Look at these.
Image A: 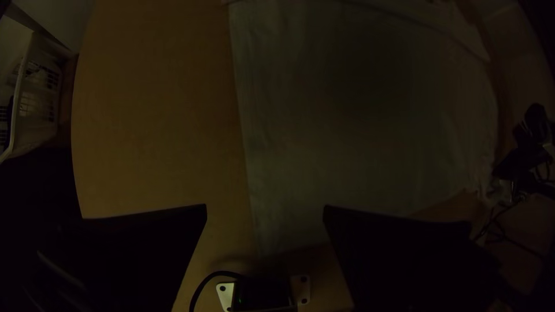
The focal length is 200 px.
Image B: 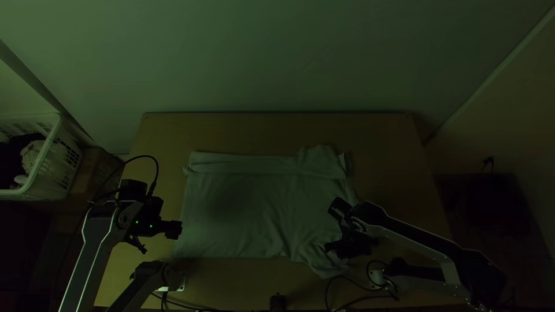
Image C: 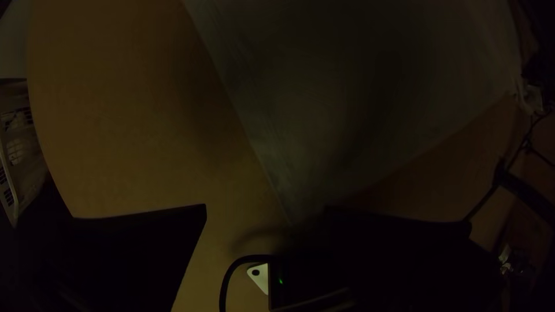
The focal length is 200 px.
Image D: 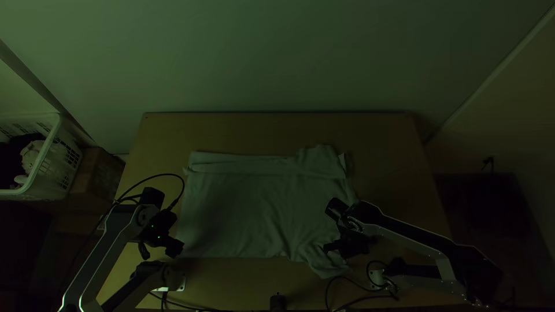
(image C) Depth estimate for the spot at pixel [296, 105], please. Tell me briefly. The spot at pixel [296, 105] lies at roughly 0.126 m from the camera.
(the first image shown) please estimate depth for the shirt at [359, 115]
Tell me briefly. The distance between the lens and the shirt at [359, 115] is 0.208 m.
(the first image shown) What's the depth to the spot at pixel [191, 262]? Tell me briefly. The spot at pixel [191, 262] sits 0.203 m from the camera.
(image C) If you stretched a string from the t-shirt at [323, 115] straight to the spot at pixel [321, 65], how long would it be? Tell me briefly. As the crow flies, the t-shirt at [323, 115] to the spot at pixel [321, 65] is 0.035 m.
